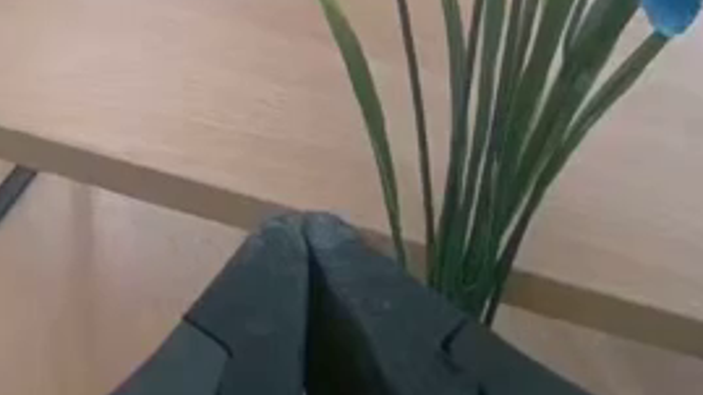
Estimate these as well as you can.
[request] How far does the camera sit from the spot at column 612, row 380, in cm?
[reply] 38.4 centimeters
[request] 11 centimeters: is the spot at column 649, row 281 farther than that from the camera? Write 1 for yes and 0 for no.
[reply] 1
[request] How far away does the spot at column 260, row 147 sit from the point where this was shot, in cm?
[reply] 22.0 centimeters
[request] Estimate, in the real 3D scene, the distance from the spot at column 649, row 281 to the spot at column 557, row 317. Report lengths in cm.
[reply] 2.3 centimeters
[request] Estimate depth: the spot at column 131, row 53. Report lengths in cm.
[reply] 24.1 centimeters
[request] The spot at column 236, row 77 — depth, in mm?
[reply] 242 millimeters
